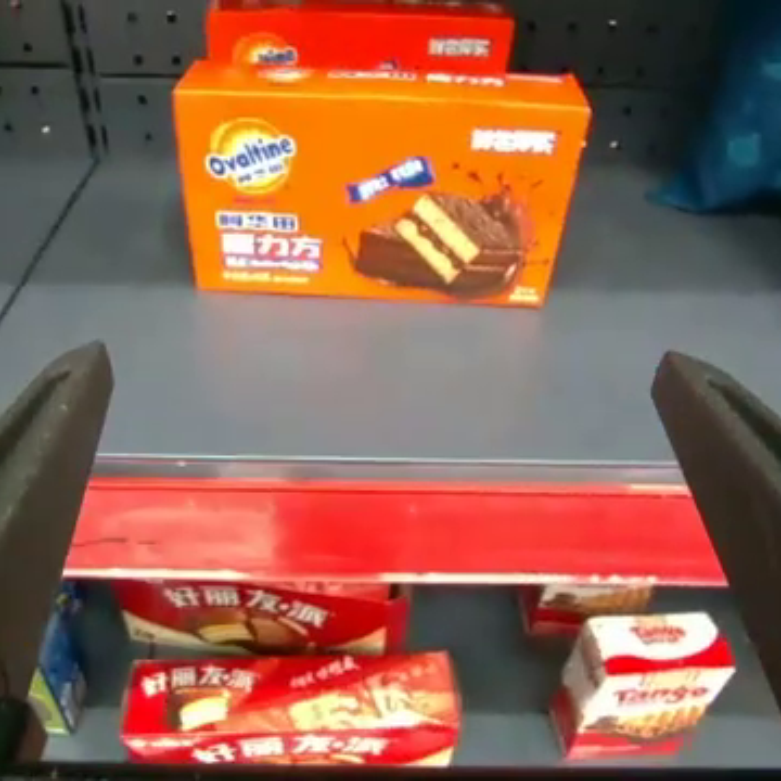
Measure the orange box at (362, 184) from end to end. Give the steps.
Real size ≈ 17.5 cm
Edges: (182, 178), (570, 192)
Apparent size = √((570 - 182)² + (192 - 178)²) = 388 px
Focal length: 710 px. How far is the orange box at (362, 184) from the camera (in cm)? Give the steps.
Depth = focal length × real size / apparent size = 710 × 17.5 / 388 = 32.0 cm
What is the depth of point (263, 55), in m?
0.404
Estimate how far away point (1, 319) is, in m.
0.332
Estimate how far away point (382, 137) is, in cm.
30.5
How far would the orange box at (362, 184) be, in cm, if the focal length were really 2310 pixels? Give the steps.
Depth = focal length × real size / apparent size = 2310 × 17.5 / 388 = 104.2 cm
